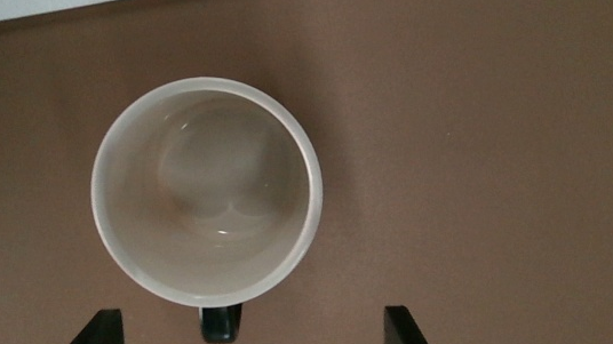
[request] Which vertical direction in the image is the cup from the dark handle? Pick up or down.
A. down B. up
[reply] B. up
[request] In the robot's view, is the cup narrower than 40 millimetres?
A. No B. Yes
[reply] A. No
